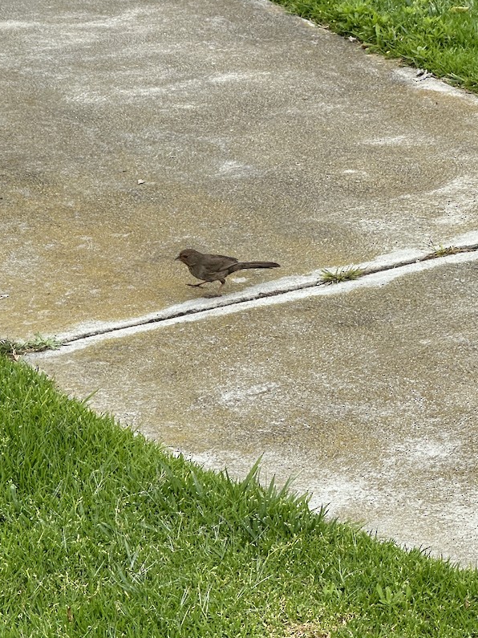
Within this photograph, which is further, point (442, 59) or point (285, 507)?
point (442, 59)

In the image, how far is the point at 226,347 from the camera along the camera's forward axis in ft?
12.9

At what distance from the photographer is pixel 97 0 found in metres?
7.44

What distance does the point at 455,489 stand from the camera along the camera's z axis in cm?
320

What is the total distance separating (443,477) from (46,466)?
1.04 m

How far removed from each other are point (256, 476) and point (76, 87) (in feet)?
11.2

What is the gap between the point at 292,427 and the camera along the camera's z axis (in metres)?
3.49

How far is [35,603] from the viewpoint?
2819 millimetres

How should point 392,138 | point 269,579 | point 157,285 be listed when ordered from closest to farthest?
point 269,579, point 157,285, point 392,138

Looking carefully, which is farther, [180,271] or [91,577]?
[180,271]

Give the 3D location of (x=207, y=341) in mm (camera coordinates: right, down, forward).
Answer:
(-102, 72, 3971)

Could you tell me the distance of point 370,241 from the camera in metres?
4.58

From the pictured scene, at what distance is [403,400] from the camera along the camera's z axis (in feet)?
11.8

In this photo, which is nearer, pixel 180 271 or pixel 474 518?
pixel 474 518

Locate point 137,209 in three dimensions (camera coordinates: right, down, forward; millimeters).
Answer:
(-405, -439, 4904)

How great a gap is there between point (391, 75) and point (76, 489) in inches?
147

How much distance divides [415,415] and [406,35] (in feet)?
11.8

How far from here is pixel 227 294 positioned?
4.27 meters

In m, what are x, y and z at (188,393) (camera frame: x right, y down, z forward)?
(-0.15, 0.22, 3.67)

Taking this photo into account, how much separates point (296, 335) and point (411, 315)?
40 cm

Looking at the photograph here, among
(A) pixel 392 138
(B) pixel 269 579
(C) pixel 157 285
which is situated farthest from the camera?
(A) pixel 392 138

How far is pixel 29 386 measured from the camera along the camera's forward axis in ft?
11.7

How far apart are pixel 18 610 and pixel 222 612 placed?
1.51 ft
